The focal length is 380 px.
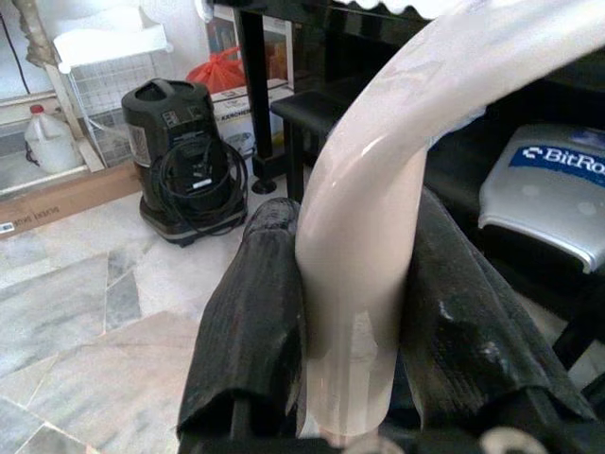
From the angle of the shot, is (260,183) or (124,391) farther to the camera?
(260,183)

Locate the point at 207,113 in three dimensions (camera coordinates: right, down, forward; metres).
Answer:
(-0.249, -0.280, 0.999)

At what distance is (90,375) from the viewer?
2.685ft

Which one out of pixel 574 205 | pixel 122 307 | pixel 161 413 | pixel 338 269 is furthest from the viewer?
pixel 122 307

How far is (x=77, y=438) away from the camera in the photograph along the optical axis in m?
0.726

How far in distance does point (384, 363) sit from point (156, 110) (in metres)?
0.998

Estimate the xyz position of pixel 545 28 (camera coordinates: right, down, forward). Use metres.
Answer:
(0.038, -0.030, 0.060)

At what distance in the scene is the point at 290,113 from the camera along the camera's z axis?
82.5 cm

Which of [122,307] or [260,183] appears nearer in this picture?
[122,307]

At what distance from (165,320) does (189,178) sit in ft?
1.188

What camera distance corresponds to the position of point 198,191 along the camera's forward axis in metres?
1.034

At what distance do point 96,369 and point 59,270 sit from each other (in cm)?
37.5

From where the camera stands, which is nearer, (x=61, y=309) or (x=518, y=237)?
(x=518, y=237)

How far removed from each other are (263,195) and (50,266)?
65.9 centimetres

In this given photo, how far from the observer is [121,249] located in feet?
3.691

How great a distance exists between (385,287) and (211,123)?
1.005m

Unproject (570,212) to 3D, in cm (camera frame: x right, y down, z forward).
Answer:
(32.3, -0.9, 46.1)

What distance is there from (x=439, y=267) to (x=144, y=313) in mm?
994

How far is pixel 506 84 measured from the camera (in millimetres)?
64

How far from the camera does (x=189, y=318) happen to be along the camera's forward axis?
0.926 meters

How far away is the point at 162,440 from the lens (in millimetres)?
719

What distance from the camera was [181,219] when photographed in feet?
3.459

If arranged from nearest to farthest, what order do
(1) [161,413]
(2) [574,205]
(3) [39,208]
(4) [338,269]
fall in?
1. (4) [338,269]
2. (2) [574,205]
3. (1) [161,413]
4. (3) [39,208]
